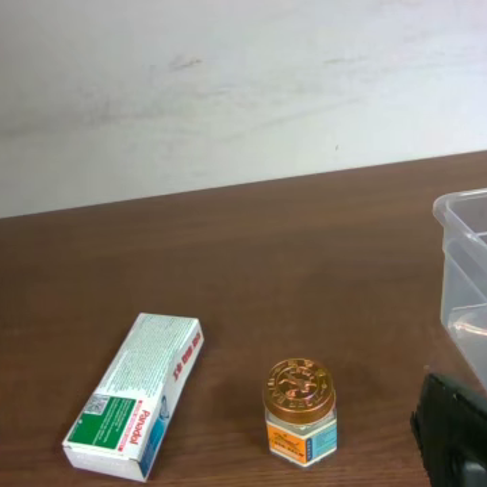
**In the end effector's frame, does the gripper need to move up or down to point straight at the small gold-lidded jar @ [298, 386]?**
Down

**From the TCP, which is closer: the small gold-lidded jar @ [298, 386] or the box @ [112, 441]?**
The small gold-lidded jar

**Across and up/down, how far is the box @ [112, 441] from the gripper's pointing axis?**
2.2 inches left, then 5.5 inches down

